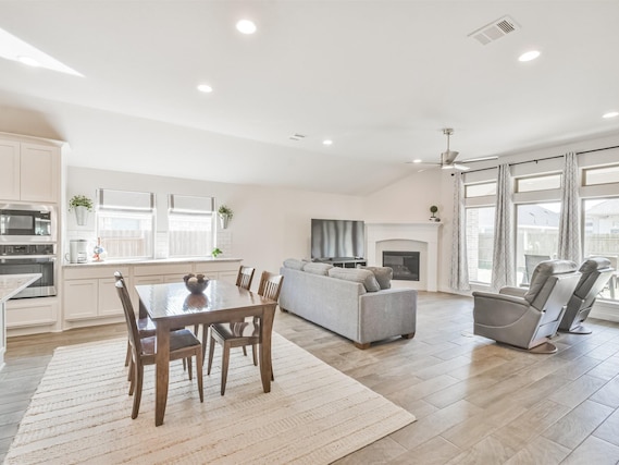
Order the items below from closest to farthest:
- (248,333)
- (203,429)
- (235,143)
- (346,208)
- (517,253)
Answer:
(203,429)
(248,333)
(235,143)
(517,253)
(346,208)

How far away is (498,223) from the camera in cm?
638

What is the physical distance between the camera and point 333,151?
6.05 m

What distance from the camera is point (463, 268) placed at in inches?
274

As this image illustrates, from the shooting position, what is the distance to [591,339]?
429 cm

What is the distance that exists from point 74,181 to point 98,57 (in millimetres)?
3063

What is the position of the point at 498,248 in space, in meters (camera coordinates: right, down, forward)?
(3.79, 0.33, 6.39)

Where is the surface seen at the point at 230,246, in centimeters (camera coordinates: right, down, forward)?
(-169, 30, 642)

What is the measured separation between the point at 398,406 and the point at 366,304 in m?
1.31

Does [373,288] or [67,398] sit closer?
[67,398]

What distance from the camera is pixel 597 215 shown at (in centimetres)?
542

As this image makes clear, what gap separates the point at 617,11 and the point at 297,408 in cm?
371

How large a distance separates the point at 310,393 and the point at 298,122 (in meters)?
3.44

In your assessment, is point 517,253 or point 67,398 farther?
point 517,253

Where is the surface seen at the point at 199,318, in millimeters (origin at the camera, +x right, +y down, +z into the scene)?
(-837, 652, 2300)

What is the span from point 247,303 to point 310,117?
2.74m

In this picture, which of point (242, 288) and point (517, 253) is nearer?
point (242, 288)

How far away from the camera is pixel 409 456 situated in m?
1.95

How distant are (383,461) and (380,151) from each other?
5.19 metres

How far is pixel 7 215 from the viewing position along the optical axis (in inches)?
145

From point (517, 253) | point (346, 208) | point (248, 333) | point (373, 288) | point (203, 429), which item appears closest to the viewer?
point (203, 429)

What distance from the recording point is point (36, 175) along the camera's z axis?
385 centimetres

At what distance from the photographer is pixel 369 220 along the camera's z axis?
8.59 m
